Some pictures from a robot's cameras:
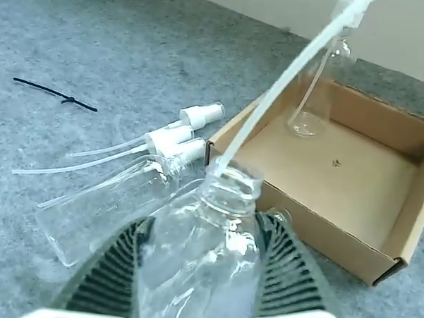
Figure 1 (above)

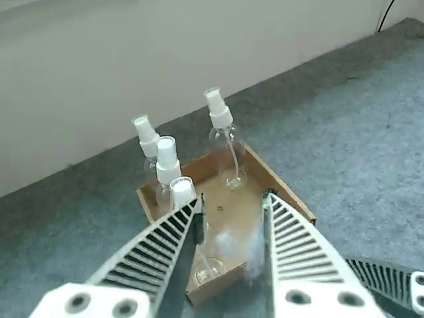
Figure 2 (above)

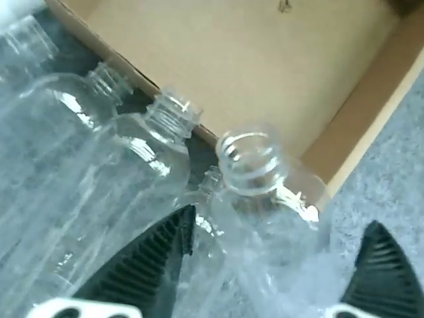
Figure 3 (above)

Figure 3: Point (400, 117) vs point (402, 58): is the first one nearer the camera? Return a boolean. False
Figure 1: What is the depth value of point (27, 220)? 23.3 centimetres.
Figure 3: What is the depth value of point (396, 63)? 15.4 centimetres.
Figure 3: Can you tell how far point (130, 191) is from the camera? 15.0 centimetres.
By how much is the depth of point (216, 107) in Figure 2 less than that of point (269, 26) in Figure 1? 16.5 centimetres.
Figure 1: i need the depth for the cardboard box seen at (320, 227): 20.9 centimetres.
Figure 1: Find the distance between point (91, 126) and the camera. 30.4 centimetres.
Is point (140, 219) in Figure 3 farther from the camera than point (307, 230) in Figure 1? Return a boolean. False
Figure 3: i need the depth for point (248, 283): 16.1 centimetres.
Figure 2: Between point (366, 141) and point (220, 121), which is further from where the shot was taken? Point (366, 141).
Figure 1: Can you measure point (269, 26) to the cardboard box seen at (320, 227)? 36.2 centimetres.
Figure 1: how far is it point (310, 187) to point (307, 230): 5.7 centimetres.
